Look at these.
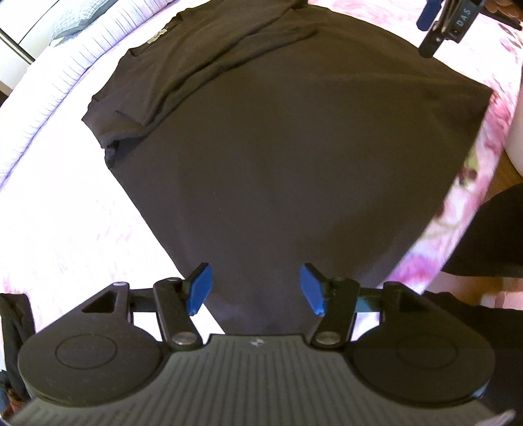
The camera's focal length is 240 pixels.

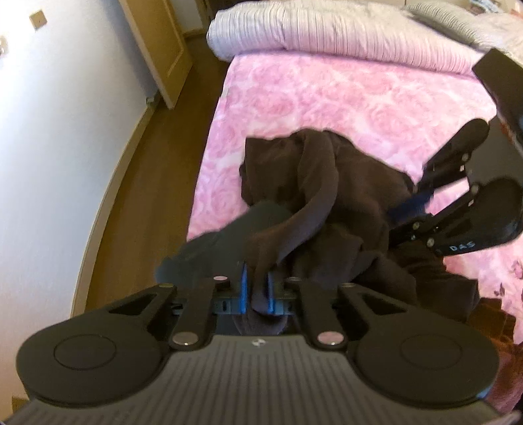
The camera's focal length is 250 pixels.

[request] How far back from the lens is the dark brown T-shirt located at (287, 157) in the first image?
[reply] 25.8 cm
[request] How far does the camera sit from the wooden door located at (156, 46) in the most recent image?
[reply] 133.1 cm
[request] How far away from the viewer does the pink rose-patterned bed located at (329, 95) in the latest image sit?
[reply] 50.1 cm
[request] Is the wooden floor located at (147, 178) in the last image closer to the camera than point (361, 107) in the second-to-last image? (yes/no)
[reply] no
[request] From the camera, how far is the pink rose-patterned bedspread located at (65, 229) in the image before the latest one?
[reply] 33.7 cm
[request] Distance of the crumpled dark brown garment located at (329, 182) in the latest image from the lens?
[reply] 21.5 cm
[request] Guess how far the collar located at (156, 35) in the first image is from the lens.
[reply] 41.9 cm
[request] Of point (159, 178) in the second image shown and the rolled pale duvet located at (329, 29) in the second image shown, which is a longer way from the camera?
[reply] point (159, 178) in the second image shown
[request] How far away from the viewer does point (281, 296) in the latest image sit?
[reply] 9.9 cm
